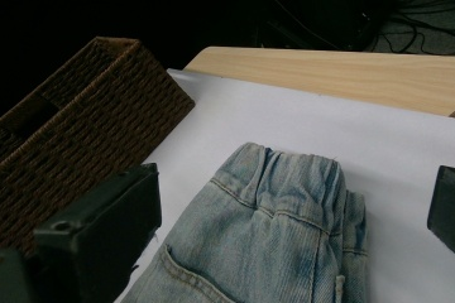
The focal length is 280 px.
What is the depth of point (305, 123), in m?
0.298
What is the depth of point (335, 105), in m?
0.293
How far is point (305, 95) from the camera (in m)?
0.326
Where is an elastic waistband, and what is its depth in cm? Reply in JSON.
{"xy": [296, 168], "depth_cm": 17.7}
